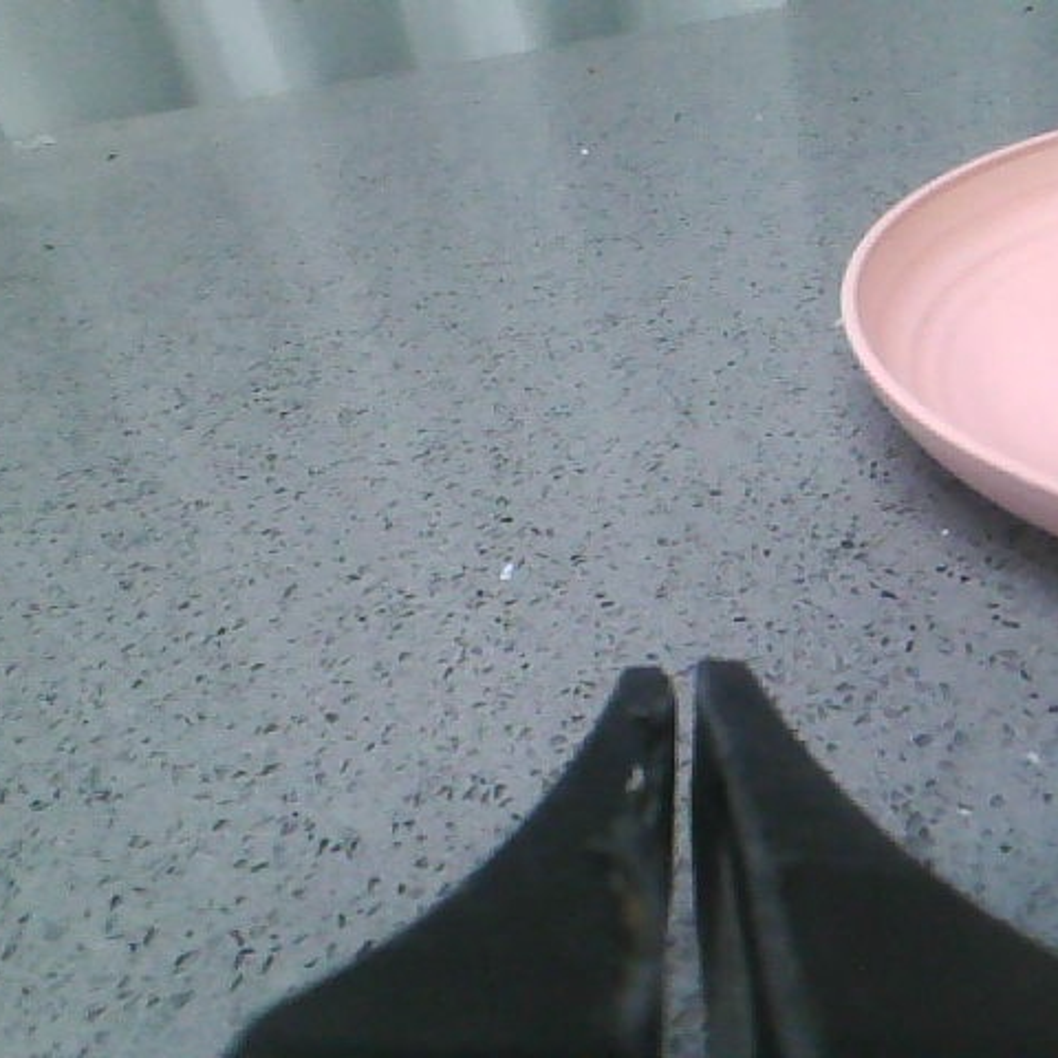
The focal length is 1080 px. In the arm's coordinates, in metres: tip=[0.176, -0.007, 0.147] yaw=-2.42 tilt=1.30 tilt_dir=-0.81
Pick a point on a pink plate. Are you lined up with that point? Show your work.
Pink plate: pixel (1028, 331)
Going straight down, the gripper lands at: (704, 1010)
Gap right in the image: about 0.083 m
Gap up in the image: about 0.164 m
Image right, in the arm's axes = (cos(yaw), sin(yaw)) = (cos(-2.42), sin(-2.42)) = (-0.751, -0.661)
Image up, in the arm's axes = (-sin(yaw), cos(yaw)) = (0.661, -0.751)
Move = gap right * image right + gap up * image up = 0.083 * (-0.751, -0.661) + 0.164 * (0.661, -0.751) = (0.046, -0.178) m
Goal = tip + move = (0.176, -0.007) + (0.046, -0.178) = (0.222, -0.185) m
Length of the move = sqrt(0.046^2 + (-0.178)^2) = 0.184 m
Lined up (within 0.02 m)? 0.184 >= 0.02, so no
